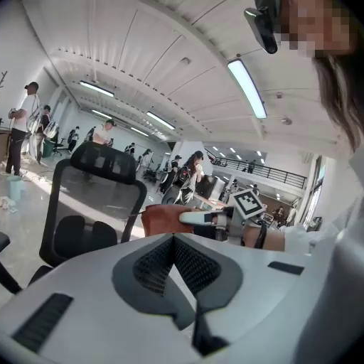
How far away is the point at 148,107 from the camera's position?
3478 millimetres

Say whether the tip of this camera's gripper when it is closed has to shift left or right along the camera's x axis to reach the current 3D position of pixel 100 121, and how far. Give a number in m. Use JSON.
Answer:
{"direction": "left", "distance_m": 4.223}

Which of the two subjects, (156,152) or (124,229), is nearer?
(124,229)

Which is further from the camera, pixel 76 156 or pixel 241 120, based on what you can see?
pixel 241 120

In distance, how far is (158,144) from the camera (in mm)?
5373

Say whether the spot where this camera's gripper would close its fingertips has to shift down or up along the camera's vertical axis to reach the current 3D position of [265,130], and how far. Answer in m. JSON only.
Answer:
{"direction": "up", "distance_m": 1.411}

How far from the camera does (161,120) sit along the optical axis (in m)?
3.55

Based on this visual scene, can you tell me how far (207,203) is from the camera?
2.17 meters

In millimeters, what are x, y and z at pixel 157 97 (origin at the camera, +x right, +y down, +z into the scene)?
(-632, -2423, 2522)

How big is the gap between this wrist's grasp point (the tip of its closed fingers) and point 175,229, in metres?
0.15

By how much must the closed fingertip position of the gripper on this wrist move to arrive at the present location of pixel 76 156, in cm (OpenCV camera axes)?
(-53.2, -18.7, 28.1)

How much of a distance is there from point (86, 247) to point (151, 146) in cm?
565.6

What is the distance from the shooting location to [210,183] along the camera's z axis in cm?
237.1

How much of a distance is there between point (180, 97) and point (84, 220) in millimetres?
3239

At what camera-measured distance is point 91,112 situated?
3.88m

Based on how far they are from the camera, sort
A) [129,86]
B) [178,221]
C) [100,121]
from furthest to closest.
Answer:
[100,121], [129,86], [178,221]

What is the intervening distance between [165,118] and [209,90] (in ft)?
8.27

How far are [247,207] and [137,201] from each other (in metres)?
0.54

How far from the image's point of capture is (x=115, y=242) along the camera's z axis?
0.45m

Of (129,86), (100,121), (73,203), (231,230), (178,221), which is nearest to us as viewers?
(231,230)

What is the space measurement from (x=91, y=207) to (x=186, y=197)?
5.634ft

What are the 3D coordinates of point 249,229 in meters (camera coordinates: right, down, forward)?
(0.148, 0.101, 0.203)

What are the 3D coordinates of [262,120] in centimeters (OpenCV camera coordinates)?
(195.2, -146.3, 208.0)

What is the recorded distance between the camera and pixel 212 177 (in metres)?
2.37

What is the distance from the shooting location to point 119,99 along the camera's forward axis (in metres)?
3.18

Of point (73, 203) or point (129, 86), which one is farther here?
point (129, 86)

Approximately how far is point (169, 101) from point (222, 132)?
204.9 centimetres
